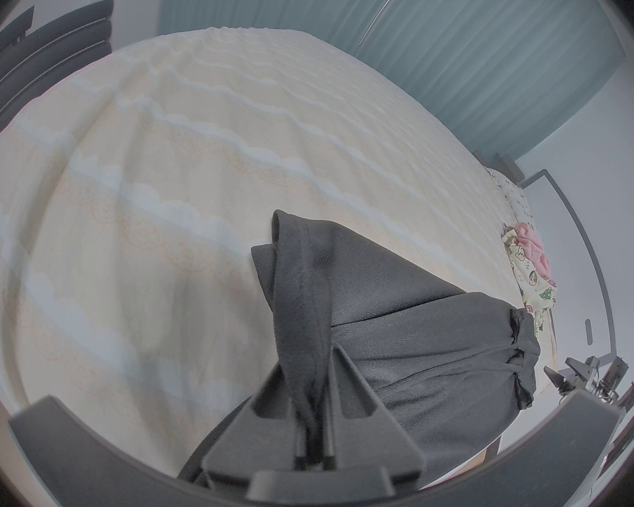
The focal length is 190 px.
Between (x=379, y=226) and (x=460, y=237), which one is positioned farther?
(x=460, y=237)

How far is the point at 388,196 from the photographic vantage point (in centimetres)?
18.6

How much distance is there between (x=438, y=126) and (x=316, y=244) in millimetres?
1060

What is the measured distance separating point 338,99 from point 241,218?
0.28 metres

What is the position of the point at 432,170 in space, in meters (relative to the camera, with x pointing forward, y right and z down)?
(0.305, 0.216, -0.154)

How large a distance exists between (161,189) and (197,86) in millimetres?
143

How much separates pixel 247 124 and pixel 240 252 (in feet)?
0.39

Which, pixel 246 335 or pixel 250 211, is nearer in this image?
pixel 246 335

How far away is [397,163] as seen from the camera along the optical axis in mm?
233

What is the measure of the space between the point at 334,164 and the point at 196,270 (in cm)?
14.4

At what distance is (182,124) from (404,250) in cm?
21.4

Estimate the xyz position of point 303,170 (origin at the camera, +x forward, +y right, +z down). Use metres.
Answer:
(0.144, -0.010, -0.067)

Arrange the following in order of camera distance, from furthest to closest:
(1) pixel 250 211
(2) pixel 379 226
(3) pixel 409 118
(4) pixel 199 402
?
(3) pixel 409 118, (2) pixel 379 226, (1) pixel 250 211, (4) pixel 199 402

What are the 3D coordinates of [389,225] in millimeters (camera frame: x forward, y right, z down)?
(166, 66, -25)

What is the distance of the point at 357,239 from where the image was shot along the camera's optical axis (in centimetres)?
14.1

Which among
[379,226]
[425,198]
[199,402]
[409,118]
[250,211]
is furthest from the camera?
[409,118]

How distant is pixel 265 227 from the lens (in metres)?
0.11

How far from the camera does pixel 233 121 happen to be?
0.13 metres

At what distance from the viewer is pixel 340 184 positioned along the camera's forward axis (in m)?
0.16

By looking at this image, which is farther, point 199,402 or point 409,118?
point 409,118

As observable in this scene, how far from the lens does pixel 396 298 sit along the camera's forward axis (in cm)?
14.2

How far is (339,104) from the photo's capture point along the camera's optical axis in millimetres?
241

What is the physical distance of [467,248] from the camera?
244 millimetres
